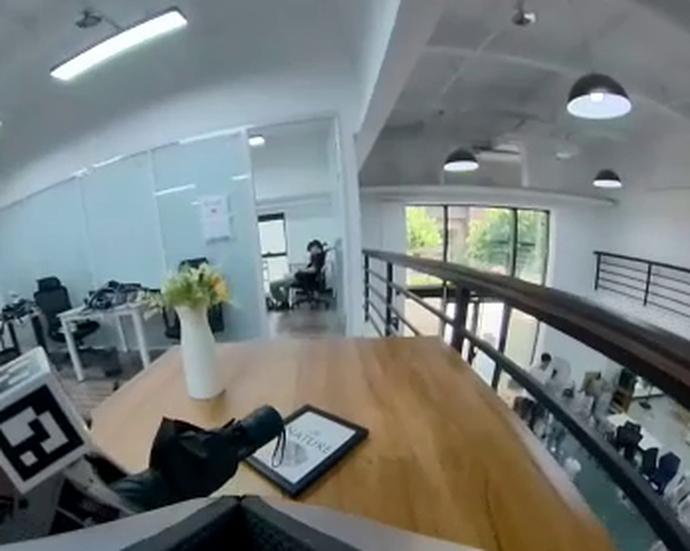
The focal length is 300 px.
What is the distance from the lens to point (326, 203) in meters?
5.734

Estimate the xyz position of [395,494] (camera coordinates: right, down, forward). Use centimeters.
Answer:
(9.3, 31.0, 37.7)

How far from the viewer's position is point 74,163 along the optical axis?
106.98 inches

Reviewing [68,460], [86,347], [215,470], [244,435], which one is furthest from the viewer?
[86,347]

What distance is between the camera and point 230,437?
0.815 feet

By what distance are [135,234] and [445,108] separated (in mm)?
4990

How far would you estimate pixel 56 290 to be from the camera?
2540 millimetres

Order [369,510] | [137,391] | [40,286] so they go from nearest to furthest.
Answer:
1. [369,510]
2. [137,391]
3. [40,286]

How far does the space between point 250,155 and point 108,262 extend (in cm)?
211.0

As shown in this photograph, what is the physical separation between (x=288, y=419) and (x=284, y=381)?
19.0 centimetres

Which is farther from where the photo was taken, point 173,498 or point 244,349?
point 244,349

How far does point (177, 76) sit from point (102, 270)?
7.950ft

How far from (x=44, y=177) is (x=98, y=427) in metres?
4.261

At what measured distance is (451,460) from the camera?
45.2 cm

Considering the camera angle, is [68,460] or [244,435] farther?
[244,435]

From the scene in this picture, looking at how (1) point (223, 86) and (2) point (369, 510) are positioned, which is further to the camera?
(1) point (223, 86)

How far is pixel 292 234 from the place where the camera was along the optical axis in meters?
5.916

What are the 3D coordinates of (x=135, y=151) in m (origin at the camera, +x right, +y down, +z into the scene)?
(-2.186, -1.516, 2.802)

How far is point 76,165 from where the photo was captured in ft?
8.926

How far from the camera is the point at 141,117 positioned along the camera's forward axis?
2.761 m

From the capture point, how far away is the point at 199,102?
2820 mm

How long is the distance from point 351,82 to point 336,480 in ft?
11.120

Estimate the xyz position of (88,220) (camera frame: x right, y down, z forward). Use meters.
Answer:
(-2.984, -0.840, 2.819)
